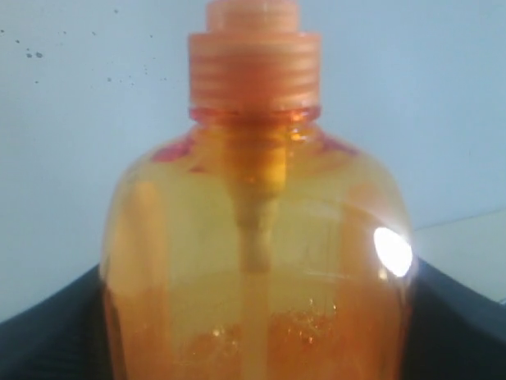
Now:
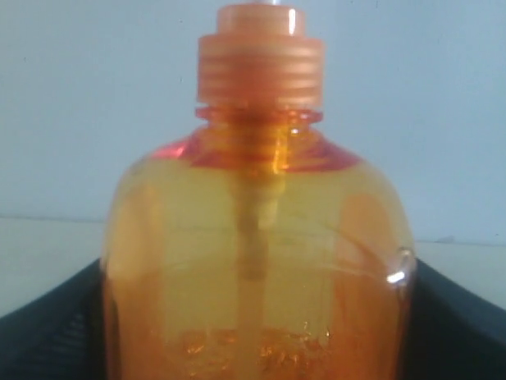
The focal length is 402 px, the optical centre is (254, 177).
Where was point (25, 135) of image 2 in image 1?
out of view
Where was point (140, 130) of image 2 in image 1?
[34, 231]
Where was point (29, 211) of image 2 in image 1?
out of view
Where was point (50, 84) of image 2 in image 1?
out of view
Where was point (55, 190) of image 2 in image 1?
out of view
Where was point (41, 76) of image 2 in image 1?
out of view
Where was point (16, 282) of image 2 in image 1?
out of view
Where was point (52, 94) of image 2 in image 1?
out of view
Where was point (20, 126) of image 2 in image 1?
out of view
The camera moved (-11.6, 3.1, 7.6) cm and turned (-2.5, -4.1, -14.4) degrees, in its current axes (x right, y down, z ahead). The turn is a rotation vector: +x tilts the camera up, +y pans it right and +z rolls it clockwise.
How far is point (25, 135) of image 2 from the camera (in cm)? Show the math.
In image 1: out of view, so can't triangulate
Depth by eye ≈ 45.4 cm
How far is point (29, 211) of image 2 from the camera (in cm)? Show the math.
In image 1: out of view, so can't triangulate
Depth by eye ≈ 49.7 cm
